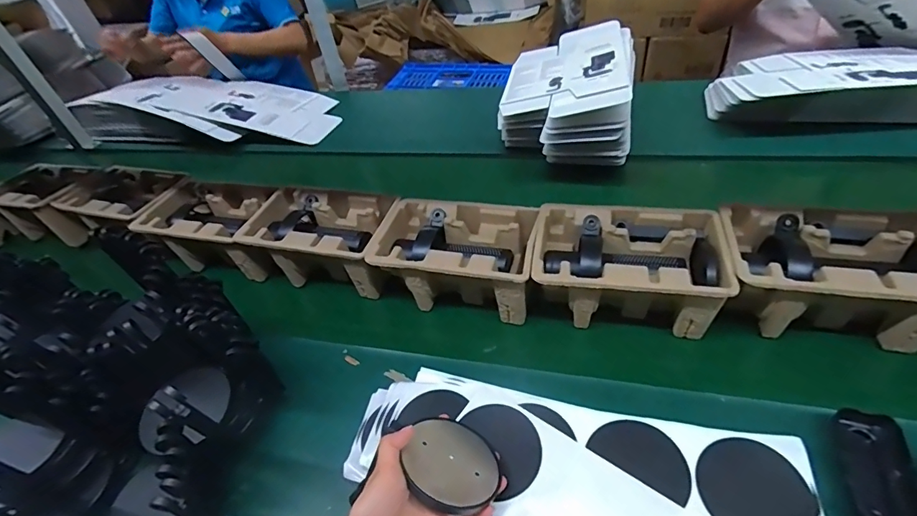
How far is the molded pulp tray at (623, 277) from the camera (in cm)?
57.5
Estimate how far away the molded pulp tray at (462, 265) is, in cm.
63.9
